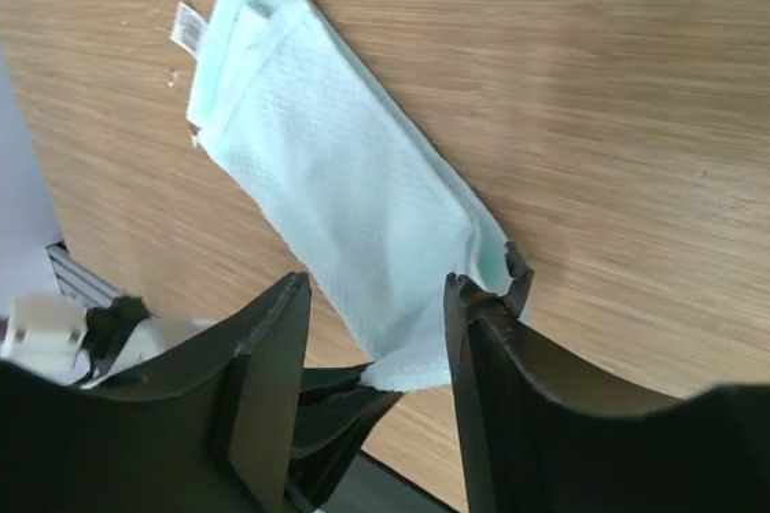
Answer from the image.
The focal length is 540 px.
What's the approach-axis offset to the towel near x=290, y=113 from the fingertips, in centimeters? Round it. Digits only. 16
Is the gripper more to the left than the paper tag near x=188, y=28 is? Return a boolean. False
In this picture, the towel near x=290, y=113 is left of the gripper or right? left
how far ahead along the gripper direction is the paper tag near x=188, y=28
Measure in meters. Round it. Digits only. 0.23
